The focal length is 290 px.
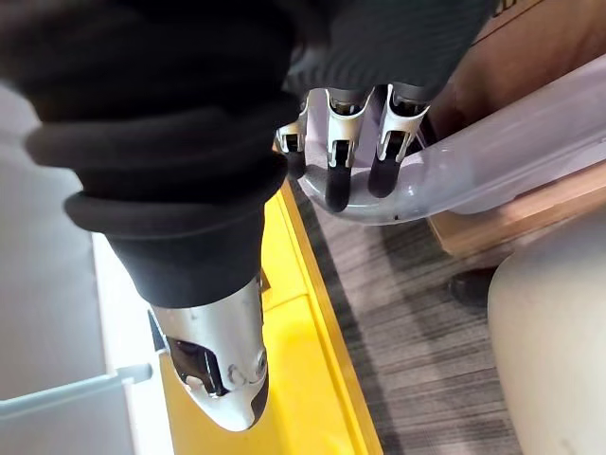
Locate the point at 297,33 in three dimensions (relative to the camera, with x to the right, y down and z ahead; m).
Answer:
(0.000, -0.036, 0.050)

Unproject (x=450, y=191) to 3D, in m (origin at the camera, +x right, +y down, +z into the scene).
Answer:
(0.069, -0.021, 0.130)

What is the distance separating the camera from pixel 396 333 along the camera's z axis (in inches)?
23.56

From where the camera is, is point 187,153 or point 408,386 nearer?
point 187,153

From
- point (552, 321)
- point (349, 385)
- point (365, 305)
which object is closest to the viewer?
point (552, 321)

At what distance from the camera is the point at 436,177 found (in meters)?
0.129

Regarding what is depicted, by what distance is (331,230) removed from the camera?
2.302 ft

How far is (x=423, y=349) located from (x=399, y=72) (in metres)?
0.609

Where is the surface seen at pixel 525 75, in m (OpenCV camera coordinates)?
(0.153, -0.110, 0.192)

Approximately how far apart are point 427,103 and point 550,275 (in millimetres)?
84

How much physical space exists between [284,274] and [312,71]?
0.444m

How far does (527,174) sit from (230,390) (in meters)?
0.145

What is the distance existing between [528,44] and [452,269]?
0.449 metres

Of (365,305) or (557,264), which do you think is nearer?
(557,264)

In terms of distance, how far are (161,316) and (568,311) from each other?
134mm

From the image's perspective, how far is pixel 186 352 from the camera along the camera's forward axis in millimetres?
74

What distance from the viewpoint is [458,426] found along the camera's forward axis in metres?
0.527

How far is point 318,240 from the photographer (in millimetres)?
718

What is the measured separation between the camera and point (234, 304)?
70 mm

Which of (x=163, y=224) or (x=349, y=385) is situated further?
(x=349, y=385)

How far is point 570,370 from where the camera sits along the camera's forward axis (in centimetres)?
9.8

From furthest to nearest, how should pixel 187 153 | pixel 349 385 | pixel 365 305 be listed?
pixel 365 305
pixel 349 385
pixel 187 153

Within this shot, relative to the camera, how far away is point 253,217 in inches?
2.40
